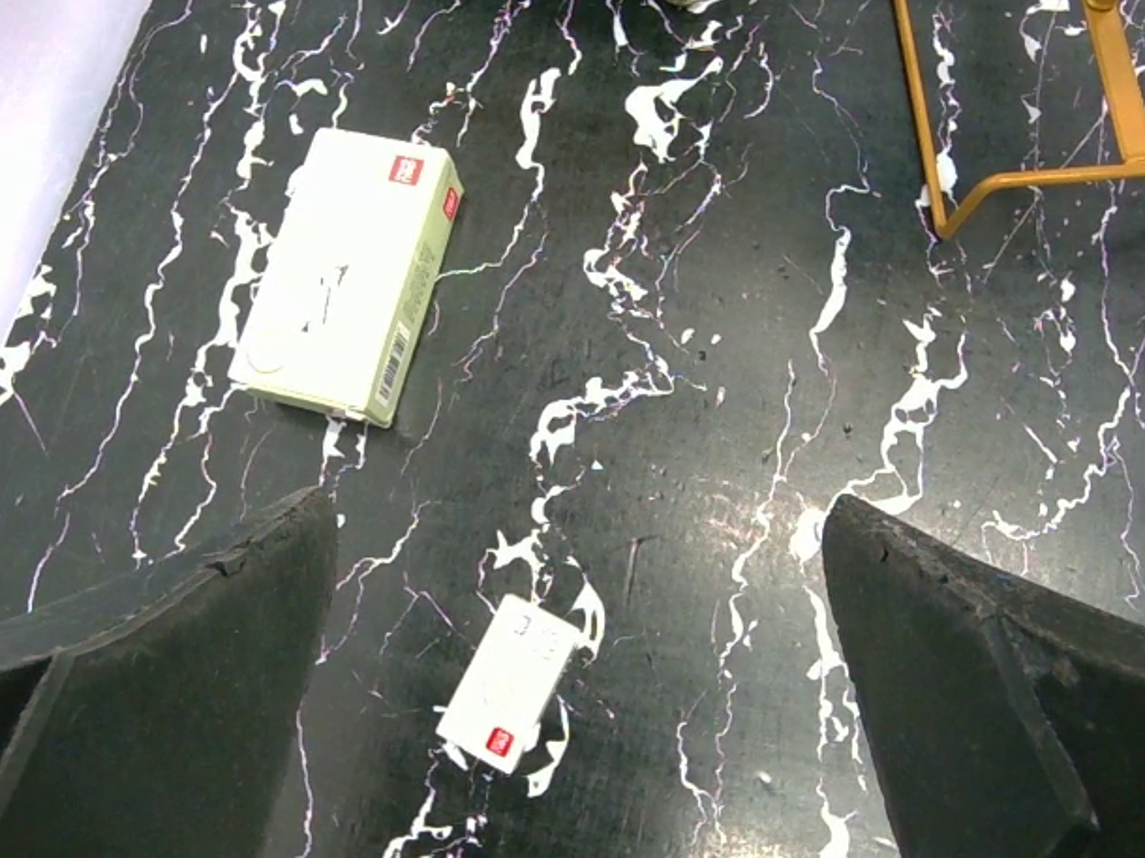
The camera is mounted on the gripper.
the white box at (325, 350) longest visible dimension (mm)	112
the white box at (325, 350) width, estimated (mm)	63
range to the white box at (325, 350) (mm)	303
